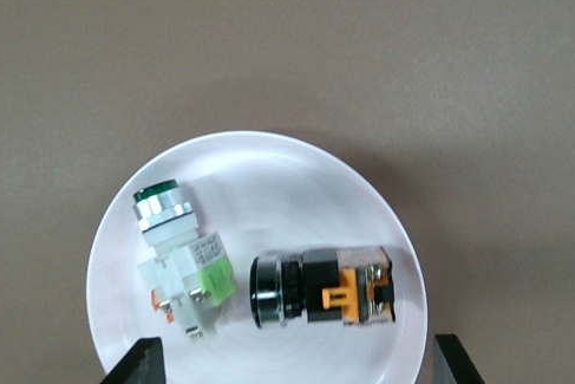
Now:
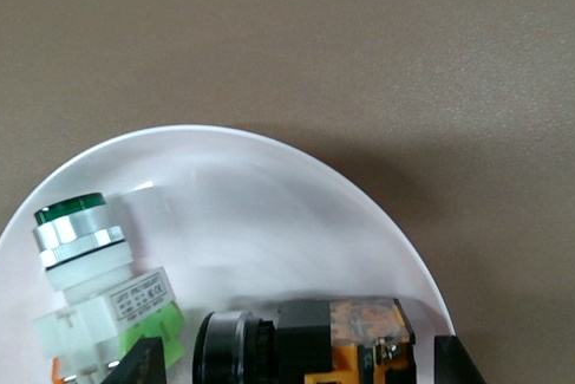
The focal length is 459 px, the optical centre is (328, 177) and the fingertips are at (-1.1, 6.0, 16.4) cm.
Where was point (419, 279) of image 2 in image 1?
[398, 234]
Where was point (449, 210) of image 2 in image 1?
[419, 188]
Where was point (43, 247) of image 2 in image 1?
[140, 217]
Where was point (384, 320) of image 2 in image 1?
[373, 257]
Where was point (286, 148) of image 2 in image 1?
[304, 145]
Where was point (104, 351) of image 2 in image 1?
[187, 283]
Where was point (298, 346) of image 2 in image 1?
[317, 271]
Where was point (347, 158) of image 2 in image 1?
[348, 153]
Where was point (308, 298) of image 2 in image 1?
[321, 248]
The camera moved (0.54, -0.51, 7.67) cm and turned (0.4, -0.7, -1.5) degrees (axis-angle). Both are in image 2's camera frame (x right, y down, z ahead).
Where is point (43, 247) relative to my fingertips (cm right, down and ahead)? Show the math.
Same point in image 1: (140, 217)
Lens distortion: small
With the camera's turn undone = (140, 217) rotated by (-0.4, 0.7, 1.5) degrees = (145, 215)
Disparity in x = 145 - 43 = 102 px
Pixels from centre = 145 - 328 = -183 px
Depth = (focal length * move right - pixels from centre * move ahead) / disparity = (459 * 0.54 - (-183) * 7.67) / 102 = (247.86 - (-1403.61)) / 102 = 1651.47 / 102 = 16.2 cm
Right of the camera = (x - centre x) * depth / focal length = (43 - 328) * 16.2 / 459 = -10.1 cm
Down from the camera = (y - centre y) * depth / focal length = (247 - 177) * 16.2 / 459 = 2.5 cm
From the fingertips = (right, down, depth) - fingertips = (-10.1, 2.5, 16.2) - (-1.1, 6.0, 16.4) = (-9.0, -3.5, -0.2) cm
Is that point where the fingertips would close? no
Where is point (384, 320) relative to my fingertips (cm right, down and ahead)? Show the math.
Same point in image 1: (373, 257)
Lens distortion: small
With the camera's turn undone = (373, 257) rotated by (-0.4, 0.7, 1.5) degrees = (377, 262)
Disparity in y = 262 - 320 = -58 px
Pixels from centre = 262 - 177 = 85 px
Depth = (focal length * move down - pixels from centre * move ahead) / disparity = (459 * (-0.51) - 85 * 7.67) / (-58) = (-234.09 - 651.95) / (-58) = -886.04 / (-58) = 15.3 cm
Right of the camera = (x - centre x) * depth / focal length = (384 - 328) * 15.3 / 459 = 1.9 cm
Down from the camera = (y - centre y) * depth / focal length = (320 - 177) * 15.3 / 459 = 4.8 cm
From the fingertips = (right, down, depth) - fingertips = (1.9, 4.8, 15.3) - (-1.1, 6.0, 16.4) = (3.0, -1.2, -1.1) cm
Is that point where the fingertips would close? maybe
